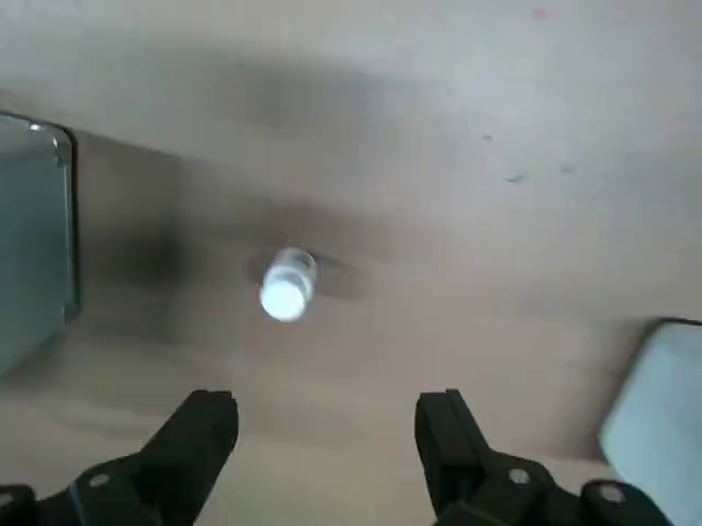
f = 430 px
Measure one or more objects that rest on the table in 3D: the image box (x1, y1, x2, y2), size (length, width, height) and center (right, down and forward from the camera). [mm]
white bottle: [260, 248, 317, 322]; [35, 33, 58]; [-43, 12, 311] mm

